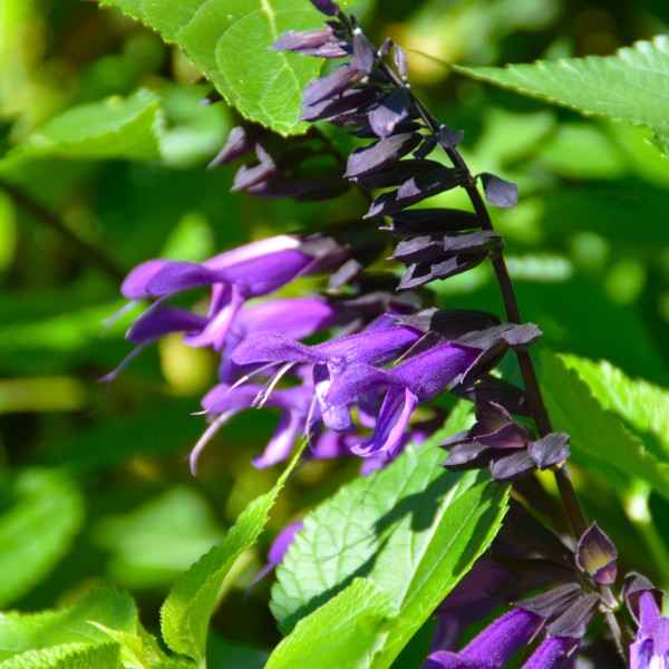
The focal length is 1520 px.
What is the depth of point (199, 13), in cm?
25.4
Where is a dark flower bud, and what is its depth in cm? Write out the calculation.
Location: (416, 192)
Edge pixels: (364, 216), (463, 173)
Size in pixels = √((463 − 364)² + (216 − 173)²) = 108 px
Actual size ≈ 1.6 cm
Depth = focal length × actual size ÷ size in pixels = 1520 × 1.6 ÷ 108 = 22.5 cm
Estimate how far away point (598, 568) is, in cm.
21.9
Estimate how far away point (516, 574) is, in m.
0.239
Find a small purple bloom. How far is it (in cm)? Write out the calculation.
Location: (491, 643)
Edge pixels: (423, 668), (542, 619)
Size in pixels = √((542 − 423)² + (668 − 619)²) = 129 px
Actual size ≈ 1.9 cm
Depth = focal length × actual size ÷ size in pixels = 1520 × 1.9 ÷ 129 = 22.4 cm
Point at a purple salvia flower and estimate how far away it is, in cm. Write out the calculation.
Location: (222, 280)
Edge pixels: (126, 296), (320, 260)
Size in pixels = √((320 − 126)² + (296 − 260)²) = 197 px
Actual size ≈ 3.5 cm
Depth = focal length × actual size ÷ size in pixels = 1520 × 3.5 ÷ 197 = 27.0 cm
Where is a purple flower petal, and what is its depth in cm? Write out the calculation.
Location: (164, 325)
Edge pixels: (127, 331), (205, 319)
Size in pixels = √((205 − 127)² + (331 − 319)²) = 79 px
Actual size ≈ 1.4 cm
Depth = focal length × actual size ÷ size in pixels = 1520 × 1.4 ÷ 79 = 26.9 cm
